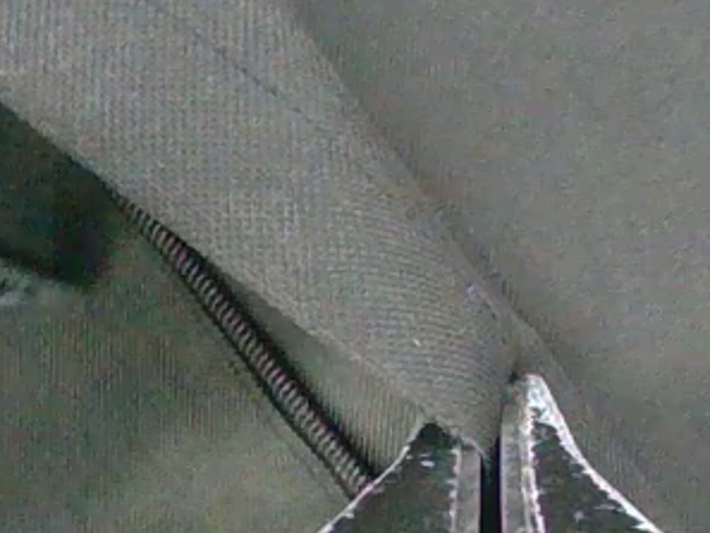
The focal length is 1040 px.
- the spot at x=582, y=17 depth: 19.6 centimeters.
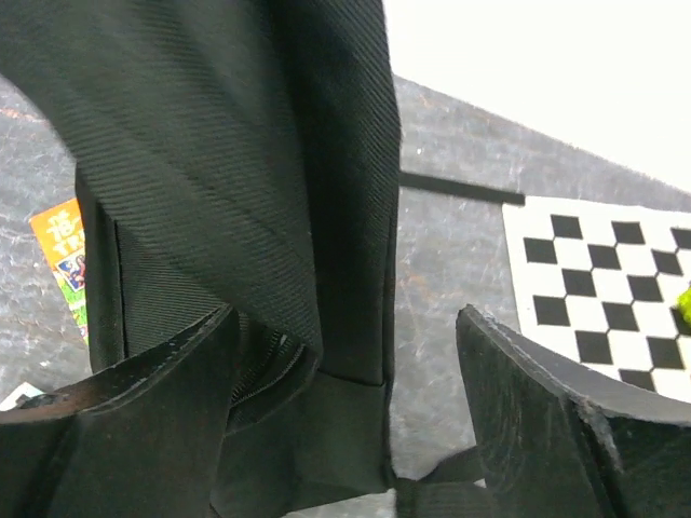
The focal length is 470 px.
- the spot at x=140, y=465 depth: 7.8 centimeters.
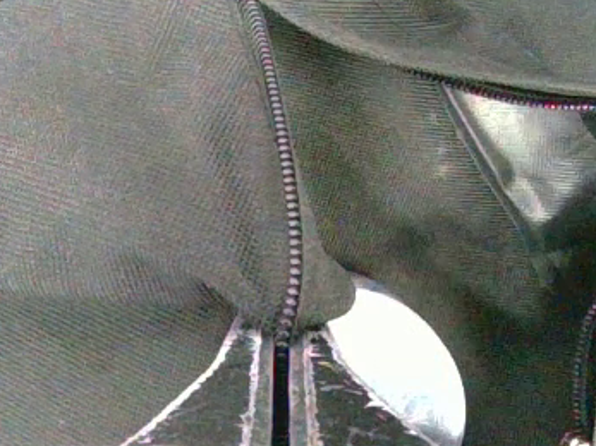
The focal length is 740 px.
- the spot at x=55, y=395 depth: 17.6 centimeters.
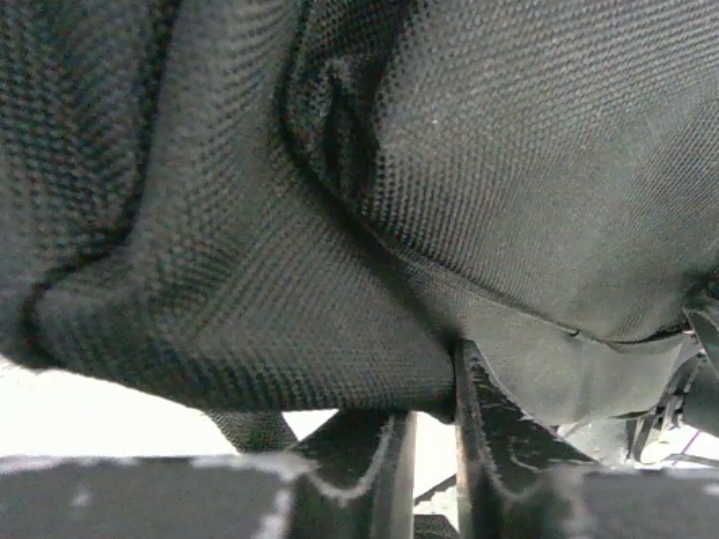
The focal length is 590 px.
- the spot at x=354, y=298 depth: 10.1 centimeters.
